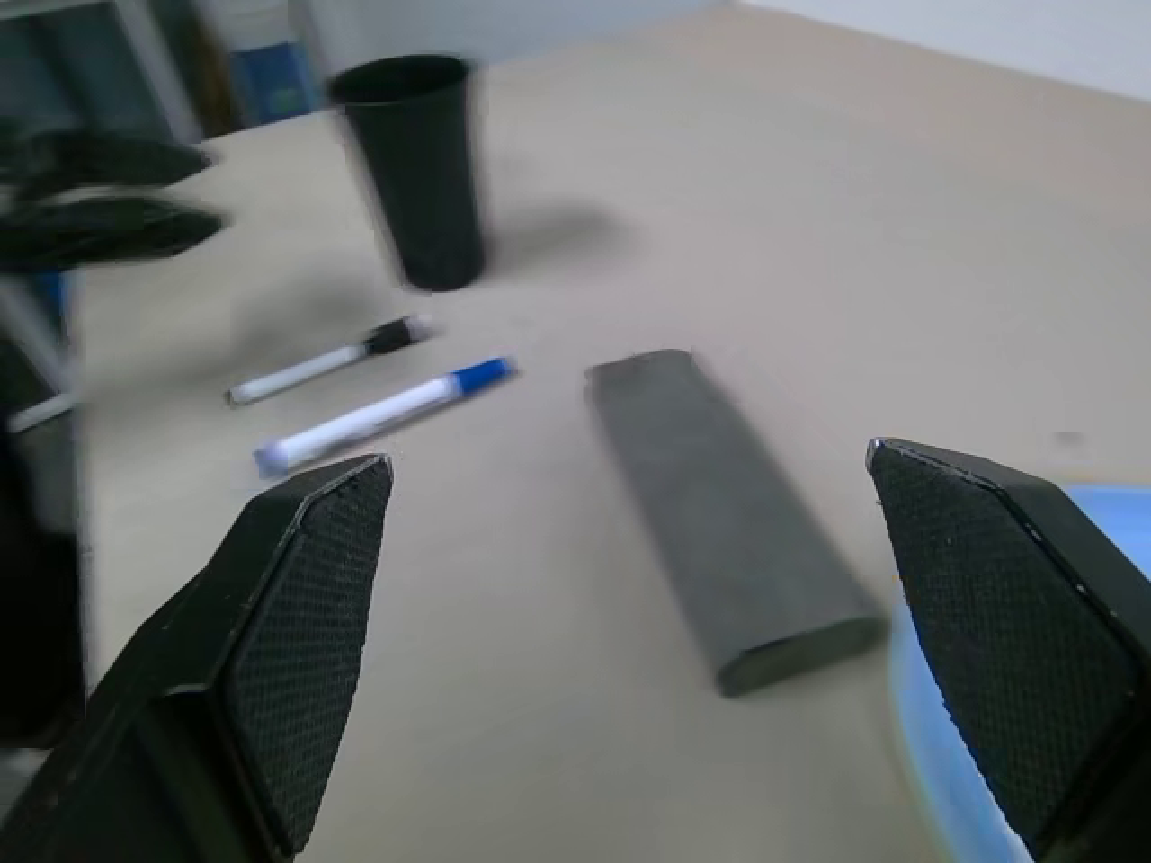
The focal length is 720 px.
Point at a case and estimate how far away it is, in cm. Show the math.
Pixel: (720, 513)
Opposite edges: (654, 544), (788, 482)
Size in pixels = √((788 − 654)² + (544 − 482)²) = 148 px
Actual size ≈ 5.6 cm
Depth = focal length × actual size / size in pixels = 720 × 5.6 / 148 = 27.2 cm
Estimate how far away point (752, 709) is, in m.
0.225
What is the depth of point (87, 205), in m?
0.307
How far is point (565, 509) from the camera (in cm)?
29.7
